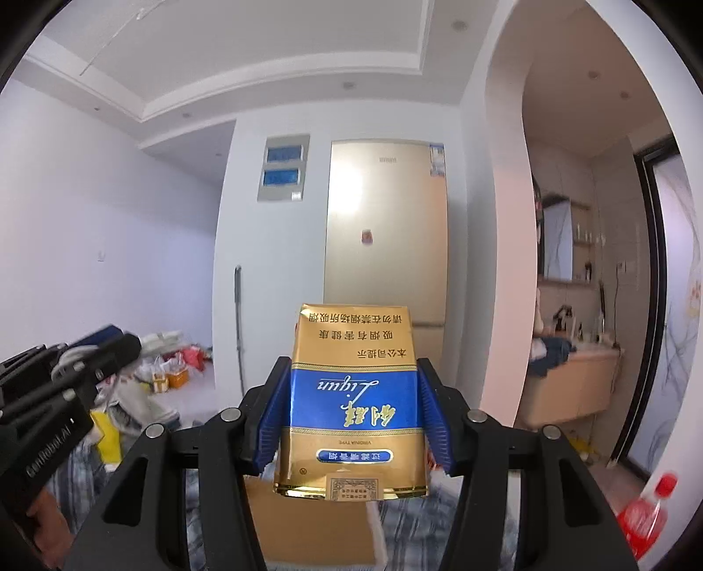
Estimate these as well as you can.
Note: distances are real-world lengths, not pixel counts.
As the crow flies, the spot at (539, 178) to the spot at (465, 213) is 0.69 meters.
As the crow flies, the spot at (193, 134) to the spot at (388, 375) is 2.74 meters.
As the crow flies, the spot at (396, 471) to the spot at (149, 199) is 3.25 meters.
